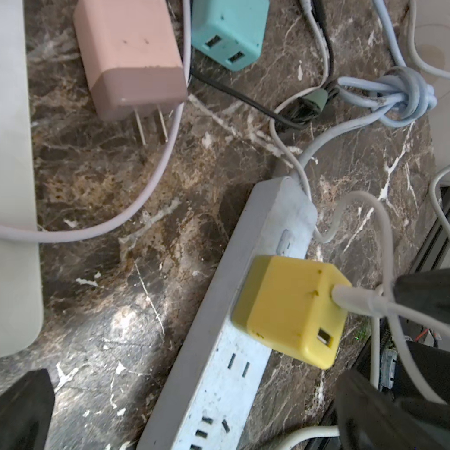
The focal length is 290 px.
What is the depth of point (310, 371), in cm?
24.4
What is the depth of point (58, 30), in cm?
13.2
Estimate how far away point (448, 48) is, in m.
0.40
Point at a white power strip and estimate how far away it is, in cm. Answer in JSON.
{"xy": [187, 445], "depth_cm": 14.0}
